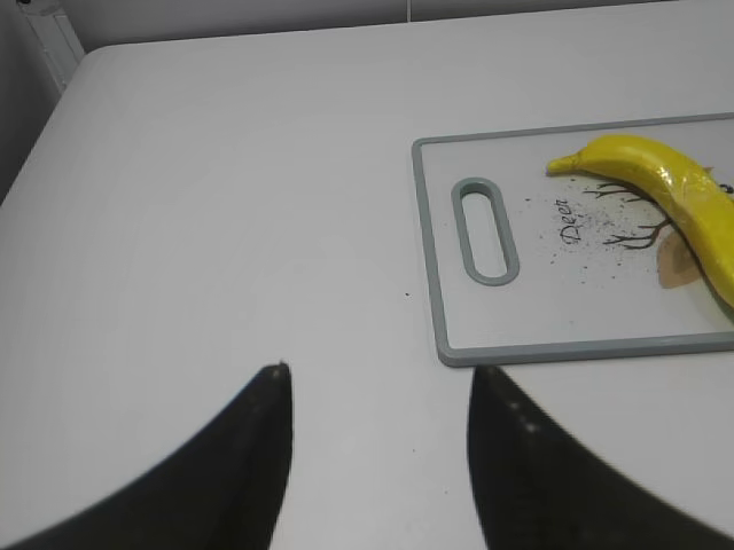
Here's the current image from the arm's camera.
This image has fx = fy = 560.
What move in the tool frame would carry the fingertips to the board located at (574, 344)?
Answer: Right 13.0 centimeters, down 11.0 centimeters, forward 22.8 centimeters
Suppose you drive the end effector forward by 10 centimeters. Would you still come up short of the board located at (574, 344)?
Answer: Yep
